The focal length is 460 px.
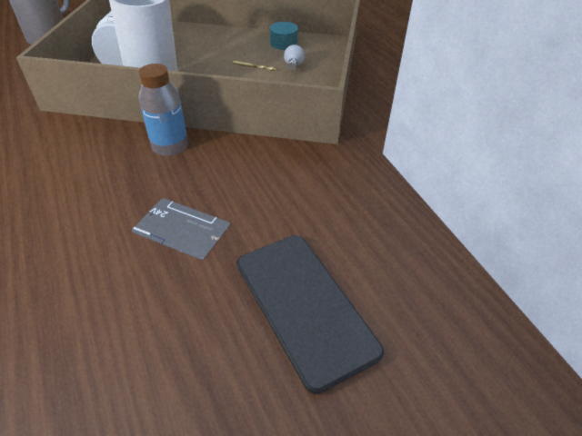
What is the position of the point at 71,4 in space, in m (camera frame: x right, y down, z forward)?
(-0.411, -0.400, 0.853)

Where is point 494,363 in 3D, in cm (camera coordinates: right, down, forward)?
(16.4, 11.8, 36.9)

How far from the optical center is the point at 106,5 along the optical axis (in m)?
0.72

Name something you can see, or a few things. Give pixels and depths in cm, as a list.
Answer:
- cap (283, 34): 71.1 cm
- card (182, 228): 46.6 cm
- bottle (162, 111): 50.3 cm
- bulb (294, 56): 66.6 cm

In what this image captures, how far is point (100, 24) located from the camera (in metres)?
0.61

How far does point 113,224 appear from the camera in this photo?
469 millimetres

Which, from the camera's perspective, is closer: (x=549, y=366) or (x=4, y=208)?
(x=549, y=366)

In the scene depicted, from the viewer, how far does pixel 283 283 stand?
16.16 inches

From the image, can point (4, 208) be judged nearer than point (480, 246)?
No

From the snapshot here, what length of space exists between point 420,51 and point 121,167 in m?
0.35

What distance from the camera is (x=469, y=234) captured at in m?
0.44

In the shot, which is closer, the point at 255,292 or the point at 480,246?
the point at 255,292

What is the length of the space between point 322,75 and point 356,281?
0.37m

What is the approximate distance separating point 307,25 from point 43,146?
45.6cm

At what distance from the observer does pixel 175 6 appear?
780mm

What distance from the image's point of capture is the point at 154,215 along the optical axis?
1.567 feet

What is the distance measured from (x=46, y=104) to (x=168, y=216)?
27.4 cm

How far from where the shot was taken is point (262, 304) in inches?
15.57
